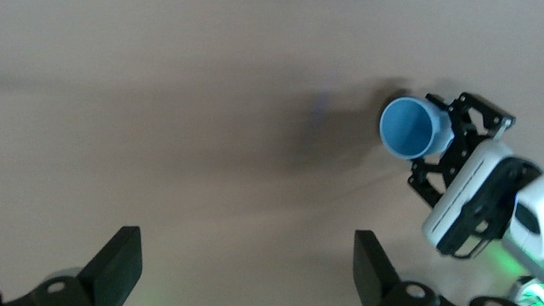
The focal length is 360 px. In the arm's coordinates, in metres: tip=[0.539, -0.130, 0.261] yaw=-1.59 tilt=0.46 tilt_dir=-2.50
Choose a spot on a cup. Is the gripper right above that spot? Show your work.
Cup: pixel (415, 128)
Spot straight below the gripper: (187, 70)
Offset right in the image ≈ 0.281 m
Offset up in the image ≈ -0.102 m
Image right, in the arm's axes = (cos(yaw), sin(yaw)) = (cos(-1.59), sin(-1.59)) = (-0.019, -1.000)
Image up, in the arm's axes = (-sin(yaw), cos(yaw)) = (1.000, -0.019)
Move = offset right × image right + offset up × image up = 0.281 × (-0.019, -1.000) + (-0.102) × (1.000, -0.019) = (-0.107, -0.279) m
New position = tip + move = (0.539, -0.130) + (-0.107, -0.279) = (0.432, -0.409) m
Length of the move = √((-0.107)² + (-0.279)²) = 0.299 m
Lined up (within 0.02 m)? 0.299 ≥ 0.02, so no
